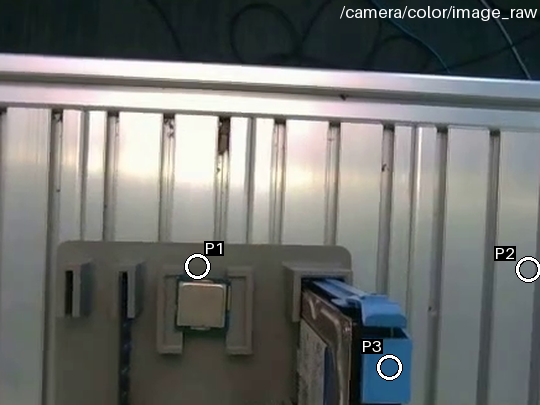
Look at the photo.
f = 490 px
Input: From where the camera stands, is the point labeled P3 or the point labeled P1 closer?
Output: the point labeled P3
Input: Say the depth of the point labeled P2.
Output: about 0.374 metres
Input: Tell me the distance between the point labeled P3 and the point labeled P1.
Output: about 0.174 metres
